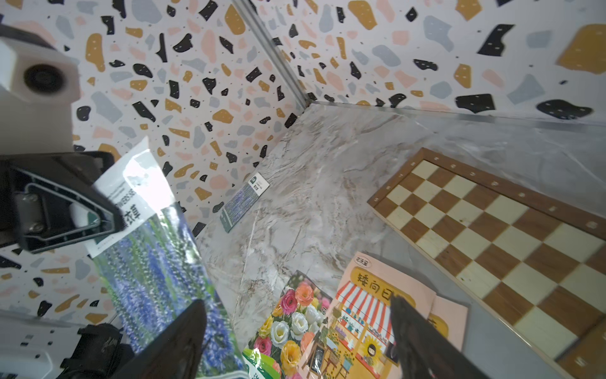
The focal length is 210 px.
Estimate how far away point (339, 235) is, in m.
0.369
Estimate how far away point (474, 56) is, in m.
0.309
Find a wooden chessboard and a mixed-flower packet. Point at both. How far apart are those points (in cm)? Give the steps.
Wooden chessboard: at (518, 246), depth ≈ 20.6 cm
Mixed-flower packet: at (278, 344), depth ≈ 32.2 cm
Difference across the image ≈ 29.7 cm
Depth difference = 32.2 - 20.6 = 11.6 cm
Total distance = √(difference across the image² + depth difference²) = √(29.7² + 11.6²) = 31.9 cm
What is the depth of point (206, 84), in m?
0.633
